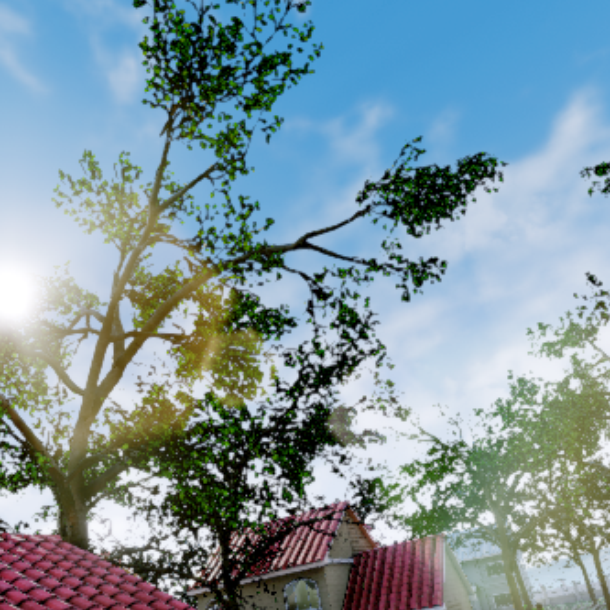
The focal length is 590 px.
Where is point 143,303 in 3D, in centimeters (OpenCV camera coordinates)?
(-769, 19, 2812)

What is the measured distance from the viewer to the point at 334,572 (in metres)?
28.4

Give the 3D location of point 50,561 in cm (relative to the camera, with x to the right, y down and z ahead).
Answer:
(-562, 572, 1216)

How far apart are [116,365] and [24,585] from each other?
47.3 ft

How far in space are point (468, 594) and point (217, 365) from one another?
63.4ft

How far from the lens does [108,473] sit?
21.9 metres

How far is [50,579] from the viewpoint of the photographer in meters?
10.8

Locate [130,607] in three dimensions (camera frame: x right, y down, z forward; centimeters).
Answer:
(-346, 605, 1082)

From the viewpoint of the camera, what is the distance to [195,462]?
54.3ft

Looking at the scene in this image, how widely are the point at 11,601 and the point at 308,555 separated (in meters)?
20.9

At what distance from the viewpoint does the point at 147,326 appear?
24474mm

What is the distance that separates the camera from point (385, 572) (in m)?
28.6

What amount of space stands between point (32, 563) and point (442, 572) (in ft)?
69.6

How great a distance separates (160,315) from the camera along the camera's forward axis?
2461 cm

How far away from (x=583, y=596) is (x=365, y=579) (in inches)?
1840

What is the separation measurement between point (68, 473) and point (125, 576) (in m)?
9.88

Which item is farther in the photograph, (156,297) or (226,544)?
(156,297)

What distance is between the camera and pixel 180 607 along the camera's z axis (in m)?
11.5

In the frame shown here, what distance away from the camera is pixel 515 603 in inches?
1113

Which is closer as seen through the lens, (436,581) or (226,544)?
(226,544)
